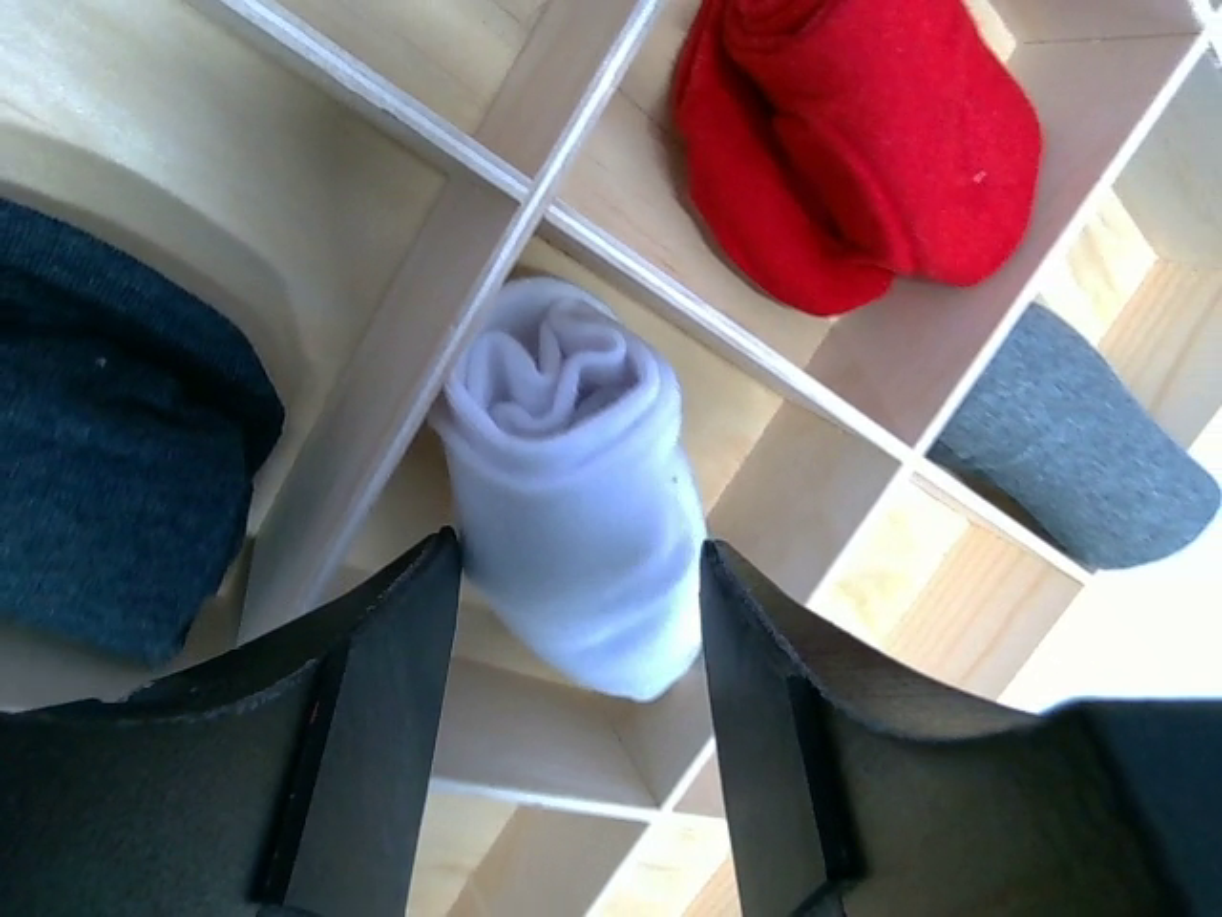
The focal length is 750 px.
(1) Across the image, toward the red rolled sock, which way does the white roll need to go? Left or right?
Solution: right
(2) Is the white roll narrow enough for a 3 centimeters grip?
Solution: no
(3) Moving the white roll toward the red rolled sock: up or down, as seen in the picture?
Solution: up
